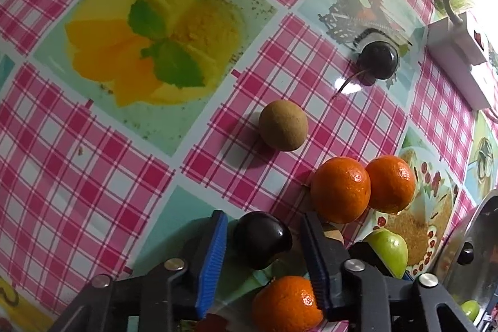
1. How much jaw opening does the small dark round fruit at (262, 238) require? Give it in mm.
about 25 mm
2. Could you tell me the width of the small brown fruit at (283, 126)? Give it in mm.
about 24 mm
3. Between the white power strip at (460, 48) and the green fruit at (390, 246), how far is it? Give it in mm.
about 195 mm
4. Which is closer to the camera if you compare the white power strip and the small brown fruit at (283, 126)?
the small brown fruit
